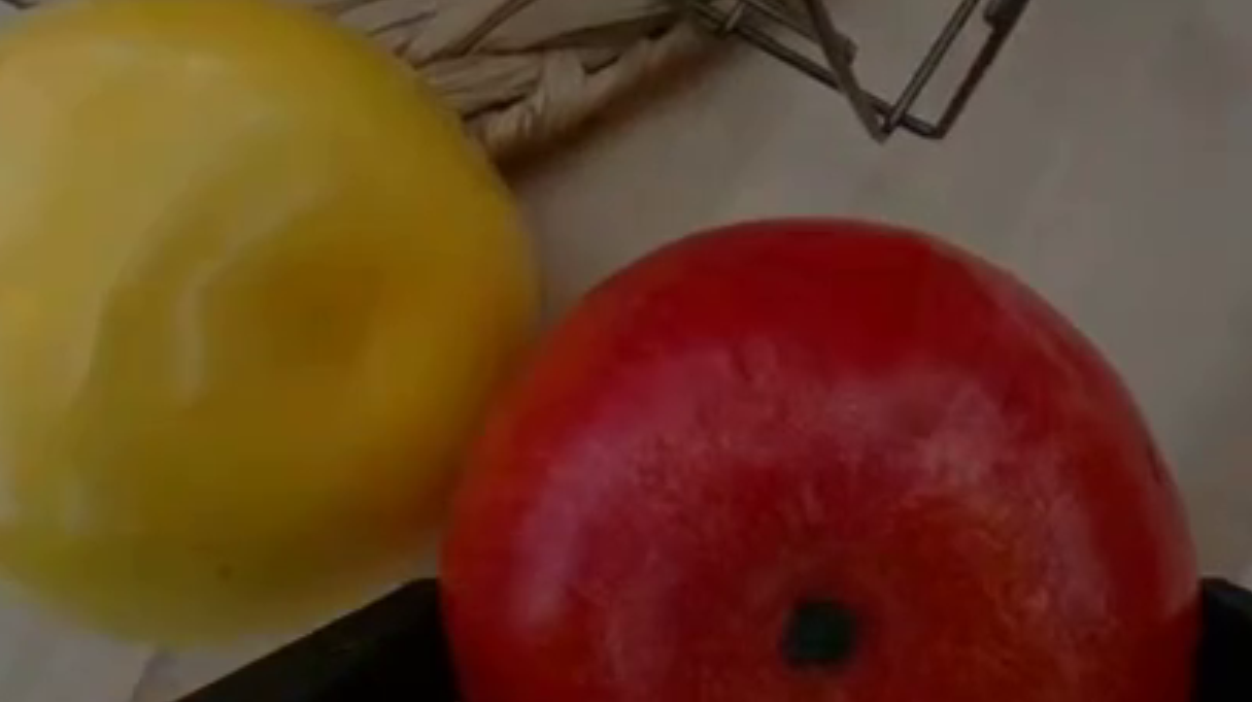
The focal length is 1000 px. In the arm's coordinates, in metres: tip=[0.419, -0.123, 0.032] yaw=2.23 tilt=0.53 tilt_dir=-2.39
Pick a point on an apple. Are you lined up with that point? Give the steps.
Apple: at (817, 604)
Where the gripper would land: (832, 632)
Error right in the image ~ -0.002 m
Error up in the image ~ 0.003 m
Image right, in the arm's axes = (cos(yaw), sin(yaw)) = (cos(2.23), sin(2.23)) = (-0.612, 0.790)
Image up, in the arm's axes = (-sin(yaw), cos(yaw)) = (-0.790, -0.612)
Move = error right * image right + error up * image up = -0.002 * (-0.612, 0.790) + 0.003 * (-0.790, -0.612) = (-0.001, -0.003) m
New position = tip + move = (0.419, -0.123) + (-0.001, -0.003) = (0.418, -0.126) m
Distance to move = sqrt((-0.001)**2 + (-0.003)**2) = 0.003 m
Lined up (within 0.02 m)? 0.003 < 0.02, so yes
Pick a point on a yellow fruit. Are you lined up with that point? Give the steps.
Yellow fruit: at (177, 295)
Where the gripper would land: (832, 632)
Error right in the image ~ -0.065 m
Error up in the image ~ 0.034 m
Image right, in the arm's axes = (cos(yaw), sin(yaw)) = (cos(2.23), sin(2.23)) = (-0.612, 0.790)
Image up, in the arm's axes = (-sin(yaw), cos(yaw)) = (-0.790, -0.612)
Move = error right * image right + error up * image up = -0.065 * (-0.612, 0.790) + 0.034 * (-0.790, -0.612) = (0.013, -0.072) m
New position = tip + move = (0.419, -0.123) + (0.013, -0.072) = (0.432, -0.195) m
Distance to move = sqrt(0.013**2 + (-0.072)**2) = 0.073 m
Lined up (within 0.02 m)? 0.073 >= 0.02, so no
